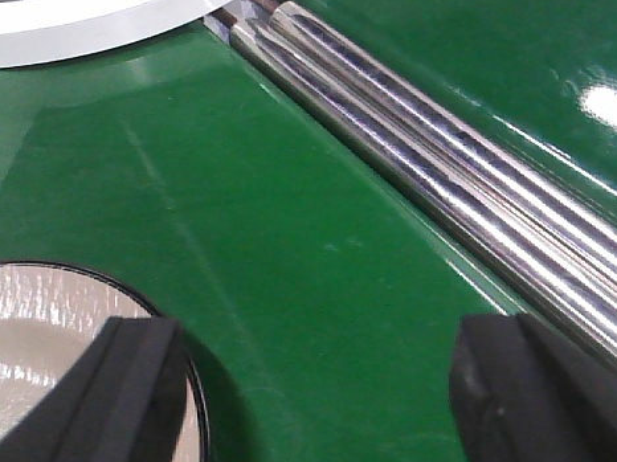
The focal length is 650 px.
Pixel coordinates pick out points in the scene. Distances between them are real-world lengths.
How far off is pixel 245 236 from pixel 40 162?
16.0 cm

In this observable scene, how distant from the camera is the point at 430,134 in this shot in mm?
450

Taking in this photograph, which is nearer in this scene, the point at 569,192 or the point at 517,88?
the point at 569,192

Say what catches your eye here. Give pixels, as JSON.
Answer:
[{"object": "ring", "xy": [92, 12]}]

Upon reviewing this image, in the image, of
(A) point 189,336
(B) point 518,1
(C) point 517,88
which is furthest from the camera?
(B) point 518,1

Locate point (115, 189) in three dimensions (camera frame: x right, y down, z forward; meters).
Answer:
(-0.126, -0.027, 0.431)

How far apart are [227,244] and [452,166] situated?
0.16 metres

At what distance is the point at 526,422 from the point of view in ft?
0.29

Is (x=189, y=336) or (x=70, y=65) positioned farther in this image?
(x=70, y=65)

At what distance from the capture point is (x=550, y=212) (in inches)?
15.88

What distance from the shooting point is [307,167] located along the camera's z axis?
0.43 metres

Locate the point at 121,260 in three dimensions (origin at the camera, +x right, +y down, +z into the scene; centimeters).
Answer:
(-11.2, 1.7, 39.7)

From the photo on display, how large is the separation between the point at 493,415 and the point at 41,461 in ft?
0.19

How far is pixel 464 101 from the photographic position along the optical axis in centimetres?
46.8

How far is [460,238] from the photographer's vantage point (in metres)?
0.40

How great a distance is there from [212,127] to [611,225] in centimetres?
26.7

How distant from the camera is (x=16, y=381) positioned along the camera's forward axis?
322 millimetres

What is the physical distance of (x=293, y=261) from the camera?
38.9 centimetres
